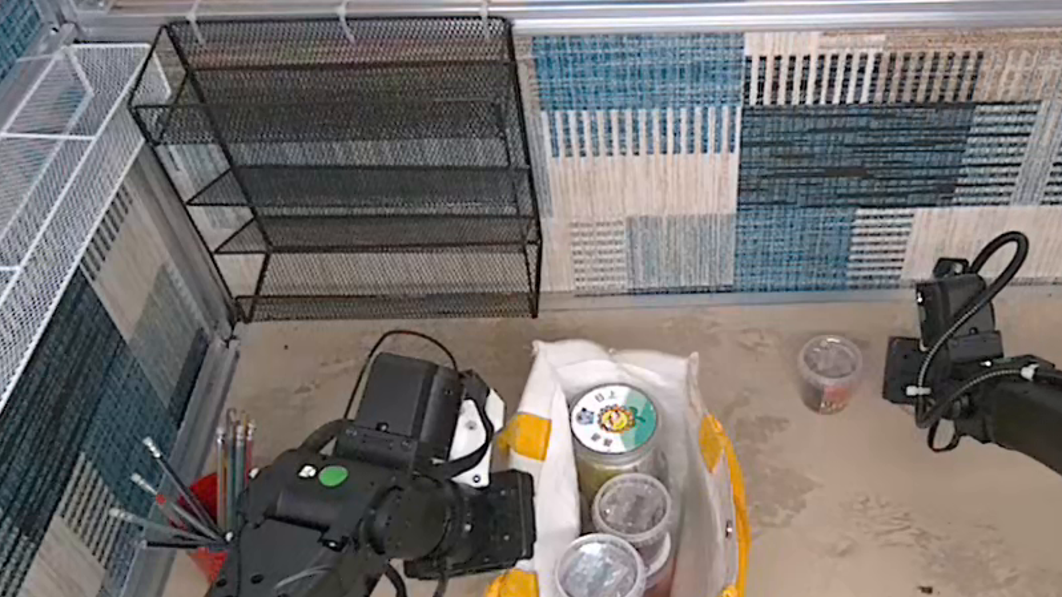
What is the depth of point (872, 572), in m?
0.990
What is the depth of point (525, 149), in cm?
106.6
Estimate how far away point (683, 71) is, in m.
1.041
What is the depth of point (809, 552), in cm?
101.5
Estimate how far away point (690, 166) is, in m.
1.132
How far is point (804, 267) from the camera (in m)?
1.246
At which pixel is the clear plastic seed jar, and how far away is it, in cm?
(831, 364), 111.1 cm
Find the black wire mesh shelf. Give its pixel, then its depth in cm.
(329, 168), 112.2 cm
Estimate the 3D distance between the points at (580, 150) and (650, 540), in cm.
47.7
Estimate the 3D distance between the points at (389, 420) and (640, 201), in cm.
61.5
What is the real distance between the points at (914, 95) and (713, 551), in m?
0.530
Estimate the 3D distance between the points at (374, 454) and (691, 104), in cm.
60.8
